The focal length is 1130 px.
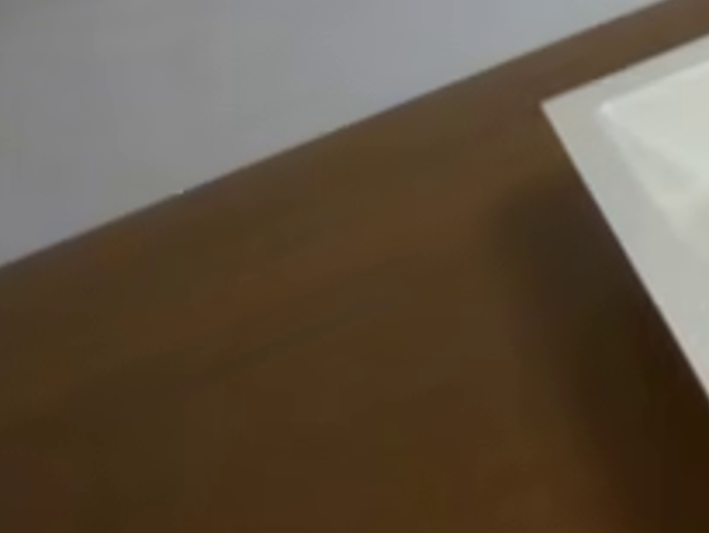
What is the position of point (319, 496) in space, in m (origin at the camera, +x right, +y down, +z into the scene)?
(-0.011, 0.078, 0.391)

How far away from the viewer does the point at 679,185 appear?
1.380ft

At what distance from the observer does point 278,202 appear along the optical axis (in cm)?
59.9

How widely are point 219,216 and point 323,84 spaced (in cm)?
9.0

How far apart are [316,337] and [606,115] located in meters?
0.15

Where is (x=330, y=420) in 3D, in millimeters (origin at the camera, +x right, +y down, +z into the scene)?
(-8, 57, 425)

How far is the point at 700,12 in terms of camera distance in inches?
22.76

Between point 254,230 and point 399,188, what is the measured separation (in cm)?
7.8

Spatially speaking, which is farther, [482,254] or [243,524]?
[482,254]

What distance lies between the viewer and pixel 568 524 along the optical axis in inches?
12.90

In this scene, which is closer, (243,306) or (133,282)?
(243,306)

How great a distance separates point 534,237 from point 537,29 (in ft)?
0.62

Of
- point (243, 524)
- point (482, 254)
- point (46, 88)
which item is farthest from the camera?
point (46, 88)

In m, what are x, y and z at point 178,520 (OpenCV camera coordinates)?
(-0.060, 0.090, 0.414)

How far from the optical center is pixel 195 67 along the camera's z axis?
625mm

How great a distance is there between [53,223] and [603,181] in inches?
14.60

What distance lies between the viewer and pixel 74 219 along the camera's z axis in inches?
26.14

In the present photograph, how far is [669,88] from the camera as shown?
42.3 centimetres

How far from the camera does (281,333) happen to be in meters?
0.49

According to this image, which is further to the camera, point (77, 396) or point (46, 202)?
point (46, 202)

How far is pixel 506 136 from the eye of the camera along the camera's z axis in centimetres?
55.4

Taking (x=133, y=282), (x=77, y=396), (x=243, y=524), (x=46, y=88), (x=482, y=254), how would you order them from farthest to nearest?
(x=46, y=88), (x=133, y=282), (x=77, y=396), (x=482, y=254), (x=243, y=524)

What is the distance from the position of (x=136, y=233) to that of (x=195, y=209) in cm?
3.3
